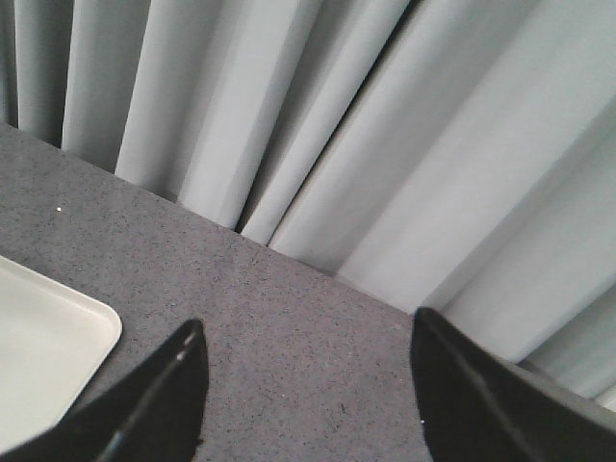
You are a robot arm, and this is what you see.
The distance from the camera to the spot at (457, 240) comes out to 612 millimetres.
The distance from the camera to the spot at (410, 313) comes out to 696 millimetres.
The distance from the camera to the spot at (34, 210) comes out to 574 millimetres.
